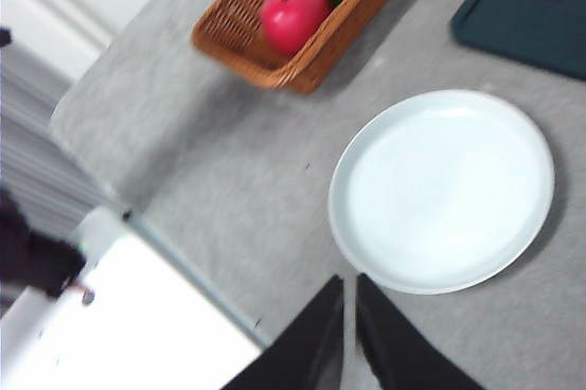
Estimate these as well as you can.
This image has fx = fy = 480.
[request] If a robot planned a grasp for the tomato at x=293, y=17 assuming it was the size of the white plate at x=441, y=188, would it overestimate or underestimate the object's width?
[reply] Overestimate
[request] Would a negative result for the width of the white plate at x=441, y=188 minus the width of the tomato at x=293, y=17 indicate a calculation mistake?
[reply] Yes
